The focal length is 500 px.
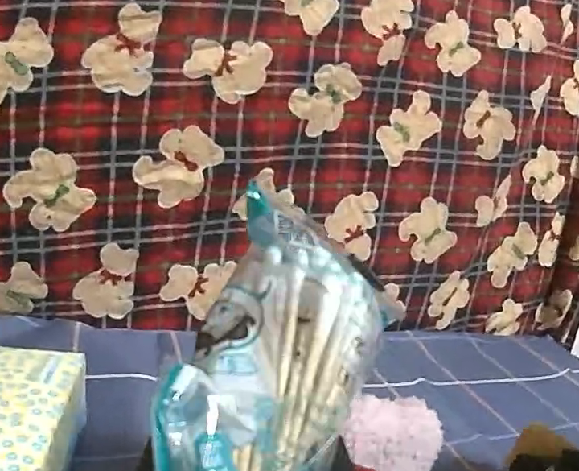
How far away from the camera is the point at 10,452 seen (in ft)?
0.549

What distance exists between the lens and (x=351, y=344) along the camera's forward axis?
0.121 m

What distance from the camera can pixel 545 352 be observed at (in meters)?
0.588

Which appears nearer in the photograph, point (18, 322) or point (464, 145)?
point (18, 322)

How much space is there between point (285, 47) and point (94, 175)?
200mm

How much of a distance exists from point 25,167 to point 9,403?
0.744ft

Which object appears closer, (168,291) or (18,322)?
(18,322)

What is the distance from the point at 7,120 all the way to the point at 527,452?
440mm

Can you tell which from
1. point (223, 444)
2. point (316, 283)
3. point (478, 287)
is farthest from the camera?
point (478, 287)

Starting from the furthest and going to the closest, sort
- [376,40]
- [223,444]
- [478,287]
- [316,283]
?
[478,287], [376,40], [316,283], [223,444]

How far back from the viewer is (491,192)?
21.44 inches

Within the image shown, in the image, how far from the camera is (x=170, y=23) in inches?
14.71

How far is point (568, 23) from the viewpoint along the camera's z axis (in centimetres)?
54.3

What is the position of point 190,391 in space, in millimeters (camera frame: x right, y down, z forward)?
(-22, 35, 107)

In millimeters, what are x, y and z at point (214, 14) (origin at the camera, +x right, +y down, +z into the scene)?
(-59, -190, 387)

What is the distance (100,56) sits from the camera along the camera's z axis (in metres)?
0.358

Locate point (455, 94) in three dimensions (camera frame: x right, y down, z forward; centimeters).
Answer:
(18.3, -16.0, 51.0)

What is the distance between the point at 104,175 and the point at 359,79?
9.99 inches

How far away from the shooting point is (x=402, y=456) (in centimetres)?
23.0

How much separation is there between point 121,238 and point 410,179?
0.988 ft

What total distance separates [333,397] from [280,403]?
14mm

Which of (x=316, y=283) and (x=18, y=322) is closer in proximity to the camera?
(x=316, y=283)

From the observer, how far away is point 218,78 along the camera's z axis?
1.330 ft
